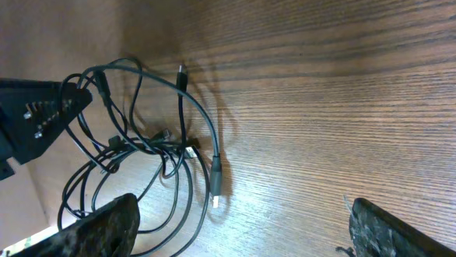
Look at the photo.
The small plug @ (x=215, y=178) sits 6 inches from the gripper's fingertips.
